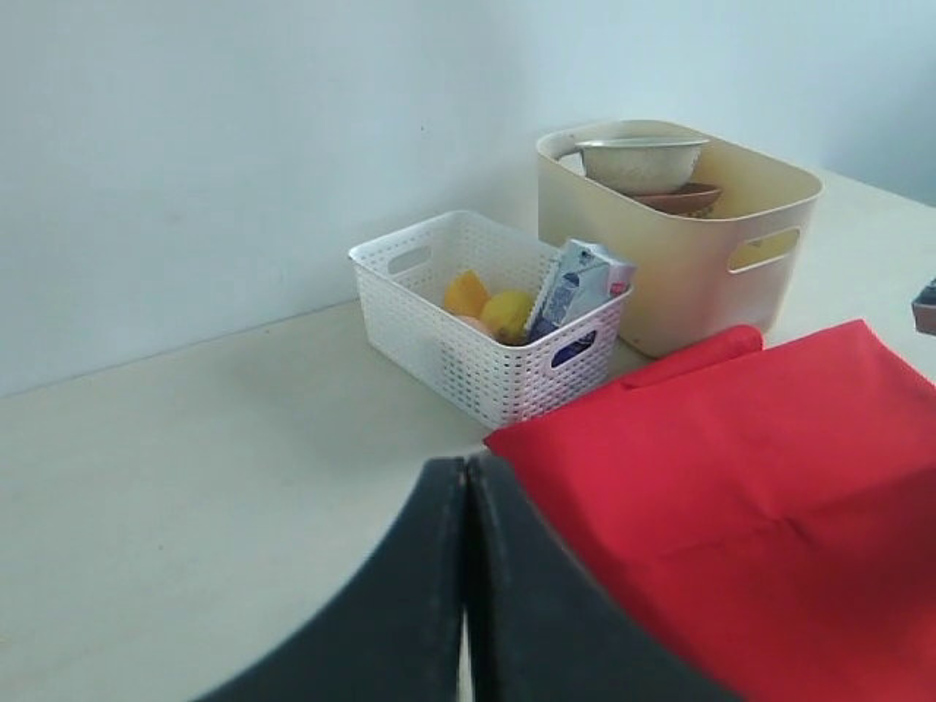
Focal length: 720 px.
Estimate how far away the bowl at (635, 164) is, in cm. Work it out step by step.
Actual span ≈ 10.5 cm
Edge pixels: (584, 165), (695, 165)
Span in pixels = 695 - 584 = 111 px
Distance from the camera = focal length · actual span / span in pixels = 720 · 10.5 / 111 = 68.1 cm
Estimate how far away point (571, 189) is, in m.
0.659
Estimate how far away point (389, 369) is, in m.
0.635
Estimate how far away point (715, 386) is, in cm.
57.0
